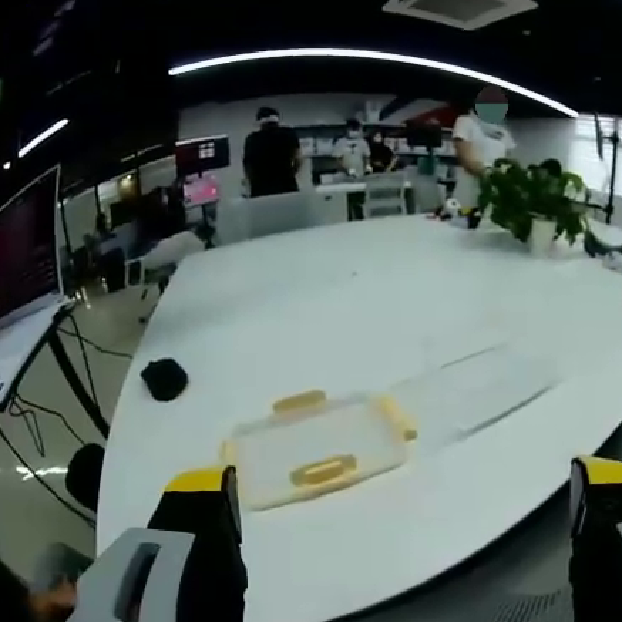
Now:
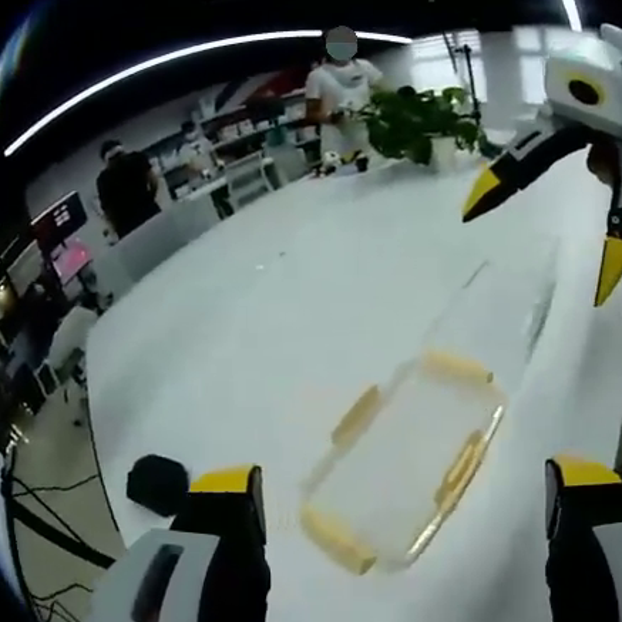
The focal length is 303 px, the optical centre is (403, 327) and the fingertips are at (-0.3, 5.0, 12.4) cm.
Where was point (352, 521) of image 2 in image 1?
[246, 463]
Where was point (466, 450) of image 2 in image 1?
[333, 462]
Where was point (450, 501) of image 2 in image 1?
[304, 489]
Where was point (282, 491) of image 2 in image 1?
[226, 422]
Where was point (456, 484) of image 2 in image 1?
[316, 481]
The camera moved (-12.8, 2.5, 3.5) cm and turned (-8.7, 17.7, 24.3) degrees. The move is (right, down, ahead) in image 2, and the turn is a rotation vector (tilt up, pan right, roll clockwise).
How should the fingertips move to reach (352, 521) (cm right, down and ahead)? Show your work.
In image 1: (246, 463)
Lens distortion: too large to triangulate
Estimated depth: about 19.3 cm
Right of the camera: about -3.8 cm
Down from the camera: about 14.7 cm
Offset = (right, down, depth) - fingertips = (-3.8, 14.7, 19.3) - (-0.3, 5.0, 12.4) = (-3.5, 9.7, 6.9) cm
Would the fingertips close on that exact spot? no
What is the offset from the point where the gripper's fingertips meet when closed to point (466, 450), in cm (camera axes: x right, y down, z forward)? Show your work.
In image 1: (333, 462)
Lens distortion: significant, but it mostly cancels in the depth
Without the rotation = (333, 462) rotated by (8.7, -17.7, -24.3) degrees = (292, 457)
Disparity in x = 292 - 466 = -174 px
Pixels from centre = 292 - 403 = -111 px
Depth = (focal length * move right - pixels from centre * move ahead) / disparity = (303 * (-12.8) - (-111) * 3.5) / (-174) = (-3878.4 - (-388.5)) / (-174) = -3489.9 / (-174) = 20.1 cm
Right of the camera: about 4.5 cm
Down from the camera: about 8.8 cm
Offset = (right, down, depth) - fingertips = (4.5, 8.8, 20.1) - (-0.3, 5.0, 12.4) = (4.8, 3.8, 7.7) cm
Would the fingertips close on that exact spot? no
